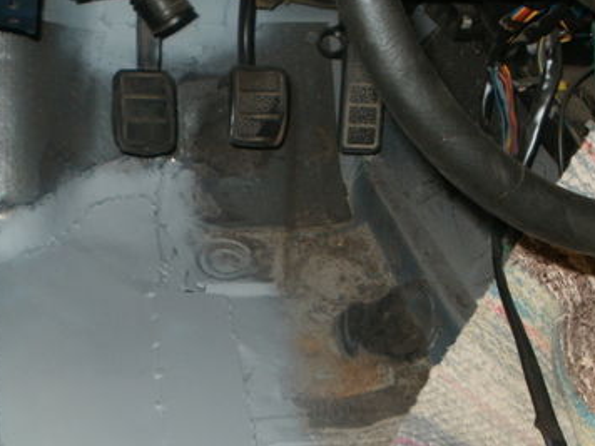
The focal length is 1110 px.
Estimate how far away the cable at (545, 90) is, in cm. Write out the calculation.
Endpoints: (552, 31), (531, 166)
Physical size: about 10.7 cm
Size in the image = sqrt((552 - 531)^2 + (166 - 31)^2) = 137 px
Depth = focal length * physical size / size in the image = 1110 * 10.7 / 137 = 86.7 cm
